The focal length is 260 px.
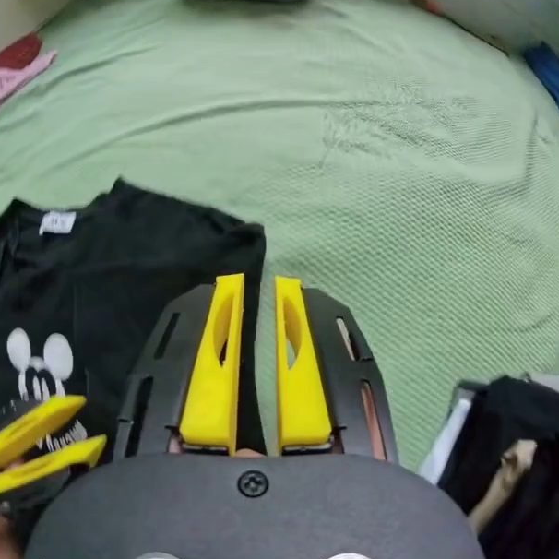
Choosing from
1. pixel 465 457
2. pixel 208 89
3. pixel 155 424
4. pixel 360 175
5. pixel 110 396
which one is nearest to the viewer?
pixel 155 424

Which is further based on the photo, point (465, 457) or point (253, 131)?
point (253, 131)

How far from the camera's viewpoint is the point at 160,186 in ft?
0.850

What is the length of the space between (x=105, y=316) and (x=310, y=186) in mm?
249

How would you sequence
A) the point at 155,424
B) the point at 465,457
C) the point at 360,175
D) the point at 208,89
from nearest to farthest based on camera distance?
the point at 155,424 → the point at 465,457 → the point at 360,175 → the point at 208,89

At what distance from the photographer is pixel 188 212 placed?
0.248 m

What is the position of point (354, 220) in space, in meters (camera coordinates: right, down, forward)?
(0.077, -0.061, 0.254)

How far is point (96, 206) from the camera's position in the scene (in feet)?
0.796

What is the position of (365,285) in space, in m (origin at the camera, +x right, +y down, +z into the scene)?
(0.083, 0.005, 0.240)

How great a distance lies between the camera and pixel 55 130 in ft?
0.956

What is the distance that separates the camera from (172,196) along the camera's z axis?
0.828 feet

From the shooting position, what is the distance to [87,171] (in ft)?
0.862

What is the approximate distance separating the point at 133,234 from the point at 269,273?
14.7cm

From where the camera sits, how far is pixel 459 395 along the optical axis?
0.669 ft

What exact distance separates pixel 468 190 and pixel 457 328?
177mm

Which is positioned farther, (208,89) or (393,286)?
(208,89)

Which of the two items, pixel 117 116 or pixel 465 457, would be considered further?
pixel 117 116

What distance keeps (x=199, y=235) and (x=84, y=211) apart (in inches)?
6.06

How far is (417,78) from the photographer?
0.354 metres

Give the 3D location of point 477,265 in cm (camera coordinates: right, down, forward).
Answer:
(22.8, -1.8, 24.8)

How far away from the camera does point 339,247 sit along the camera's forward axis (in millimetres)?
247

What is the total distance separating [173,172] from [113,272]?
0.130m

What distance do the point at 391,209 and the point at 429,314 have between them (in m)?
0.115
